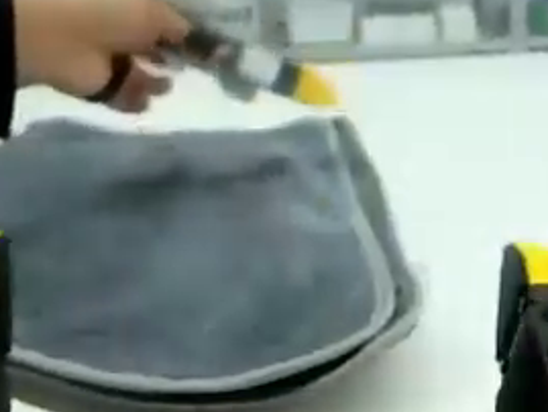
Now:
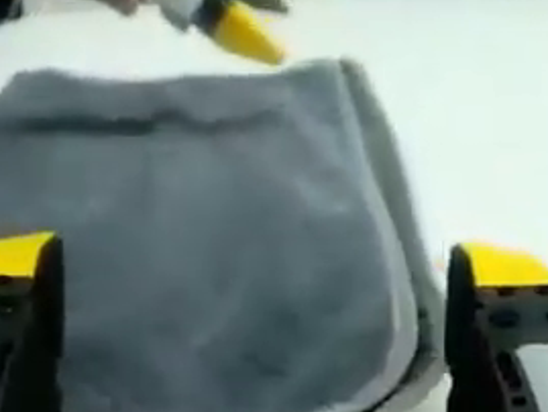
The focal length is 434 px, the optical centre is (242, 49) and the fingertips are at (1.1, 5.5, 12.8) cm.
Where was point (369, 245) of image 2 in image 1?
[355, 251]
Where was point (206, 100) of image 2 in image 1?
[212, 147]
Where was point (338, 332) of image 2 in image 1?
[327, 308]
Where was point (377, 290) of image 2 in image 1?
[361, 279]
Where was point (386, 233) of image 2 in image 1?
[369, 243]
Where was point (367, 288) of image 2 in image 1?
[352, 278]
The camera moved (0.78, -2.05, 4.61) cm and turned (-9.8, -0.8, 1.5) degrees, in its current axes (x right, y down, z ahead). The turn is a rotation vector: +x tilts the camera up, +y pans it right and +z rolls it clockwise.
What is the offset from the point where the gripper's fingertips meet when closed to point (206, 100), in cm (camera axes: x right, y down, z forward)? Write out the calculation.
Match in image 1: (212, 147)
Lens distortion: small
Corrected for the turn = (212, 147) rotated by (9.8, 0.8, -1.5) degrees = (220, 72)
Disparity in y = 72 − 100 = -28 px
Pixels from centre = 72 − 49 = 23 px
Depth = (focal length × move down − pixels from centre × move ahead) / disparity = (434 × (-2.05) − 23 × 4.61) / (-28) = (-889.7 − 106.03) / (-28) = -995.73 / (-28) = 35.6 cm
Right of the camera = (x − centre x) × depth / focal length = (206 − 242) × 35.6 / 434 = -3.0 cm
Down from the camera = (y − centre y) × depth / focal length = (100 − 49) × 35.6 / 434 = 4.2 cm
From the fingertips = (right, down, depth) − fingertips = (-3.0, 4.2, 35.6) − (1.1, 5.5, 12.8) = (-4.1, -1.3, 22.8) cm
If I closed now, would that point be between the fingertips? no
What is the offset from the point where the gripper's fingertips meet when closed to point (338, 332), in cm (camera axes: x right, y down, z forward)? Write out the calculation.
Match in image 1: (327, 308)
Lens distortion: too large to triangulate
Depth ≈ 12.1 cm
Right of the camera ≈ 3.2 cm
Down from the camera ≈ 9.5 cm
From the fingertips = (right, down, depth) − fingertips = (3.2, 9.5, 12.1) − (1.1, 5.5, 12.8) = (2.1, 4.0, -0.7) cm
If I closed now, would that point be between the fingertips? no
